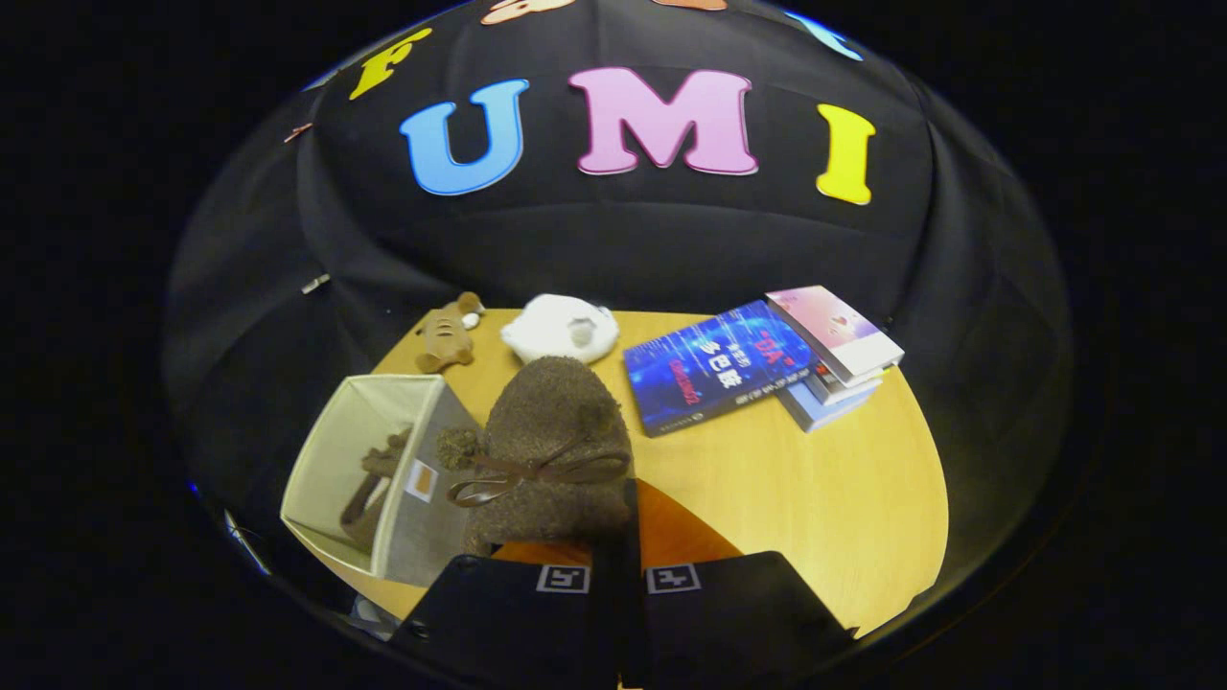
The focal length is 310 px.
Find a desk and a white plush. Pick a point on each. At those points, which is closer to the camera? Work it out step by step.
Desk: at (815, 497), depth ≈ 31.4 cm
White plush: at (562, 329), depth ≈ 48.0 cm
Depths: 31.4 < 48.0
Closer: desk
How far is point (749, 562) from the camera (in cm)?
6.3
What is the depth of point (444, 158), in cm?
48.2
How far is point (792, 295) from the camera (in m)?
0.54
